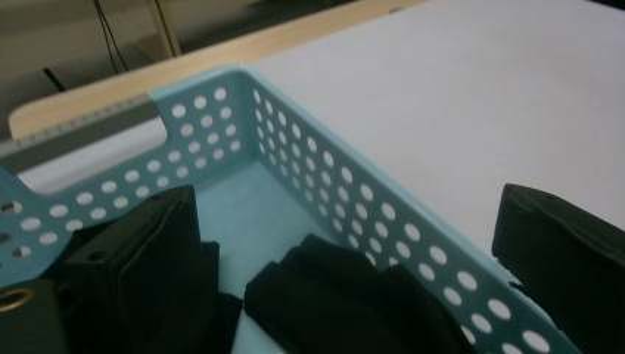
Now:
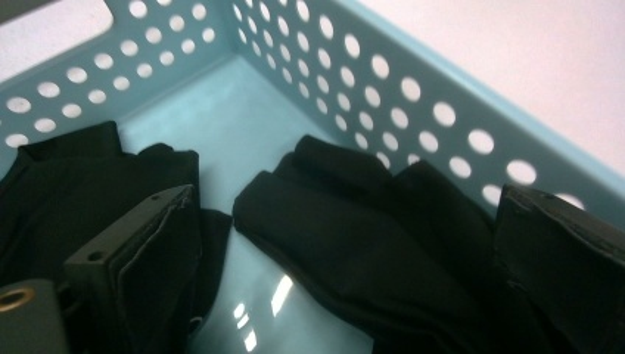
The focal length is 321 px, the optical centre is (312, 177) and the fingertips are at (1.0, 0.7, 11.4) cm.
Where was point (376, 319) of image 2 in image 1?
out of view
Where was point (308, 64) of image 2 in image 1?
[314, 179]
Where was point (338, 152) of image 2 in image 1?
[334, 250]
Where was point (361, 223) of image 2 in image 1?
[351, 313]
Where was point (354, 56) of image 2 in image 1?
[348, 181]
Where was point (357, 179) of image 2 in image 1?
[349, 274]
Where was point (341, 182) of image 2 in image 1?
[336, 276]
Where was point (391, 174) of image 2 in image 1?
[377, 271]
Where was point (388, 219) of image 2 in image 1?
[372, 311]
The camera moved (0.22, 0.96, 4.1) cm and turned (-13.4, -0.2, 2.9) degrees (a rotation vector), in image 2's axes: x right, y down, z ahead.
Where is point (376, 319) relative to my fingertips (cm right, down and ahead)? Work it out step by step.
Same point in image 1: out of view, so can't triangulate
Depth ≈ 12.2 cm
Right of the camera = (x − centre x) × depth ÷ focal length = (376 − 312) × 12.2 ÷ 321 = 2.4 cm
Down from the camera = (y − centre y) × depth ÷ focal length = (319 − 177) × 12.2 ÷ 321 = 5.4 cm
Offset = (right, down, depth) − fingertips = (2.4, 5.4, 12.2) − (1.0, 0.7, 11.4) = (1.4, 4.7, 0.8) cm
Would the fingertips close on that exact spot? no
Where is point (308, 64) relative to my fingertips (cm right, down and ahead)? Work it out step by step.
Same point in image 1: (314, 179)
Lens distortion: small
Corrected for the turn = (314, 179) rotated by (13.4, 0.2, -2.9) degrees = (313, 103)
Disparity in y = 103 − 64 = 39 px
Pixels from centre = 103 − 177 = -74 px
Depth = (focal length × move down − pixels from centre × move ahead) ÷ disparity = (321 × 0.96 − (-74) × 4.1) ÷ 39 = (308.16 − (-303.4)) ÷ 39 = 611.56 ÷ 39 = 15.7 cm
Right of the camera = (x − centre x) × depth ÷ focal length = (308 − 312) × 15.7 ÷ 321 = -0.2 cm
Down from the camera = (y − centre y) × depth ÷ focal length = (64 − 177) × 15.7 ÷ 321 = -5.5 cm
Offset = (right, down, depth) − fingertips = (-0.2, -5.5, 15.7) − (1.0, 0.7, 11.4) = (-1.2, -6.2, 4.3) cm
Would the fingertips close on that exact spot? no
